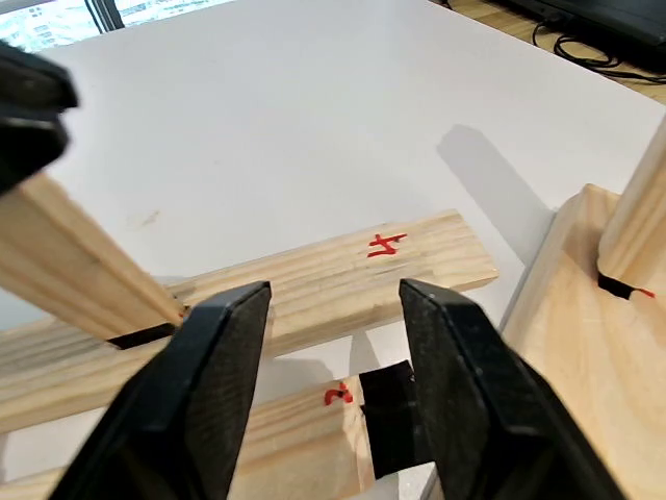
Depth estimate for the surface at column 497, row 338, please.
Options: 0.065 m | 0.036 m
0.065 m
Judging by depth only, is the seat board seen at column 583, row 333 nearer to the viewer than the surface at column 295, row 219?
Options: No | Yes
Yes
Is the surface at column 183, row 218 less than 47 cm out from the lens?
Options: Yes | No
Yes
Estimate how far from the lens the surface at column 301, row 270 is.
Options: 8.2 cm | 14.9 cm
14.9 cm
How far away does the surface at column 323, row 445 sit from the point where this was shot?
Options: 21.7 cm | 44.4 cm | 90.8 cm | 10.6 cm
10.6 cm
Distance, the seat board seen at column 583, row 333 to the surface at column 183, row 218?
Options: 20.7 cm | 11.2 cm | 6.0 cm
20.7 cm
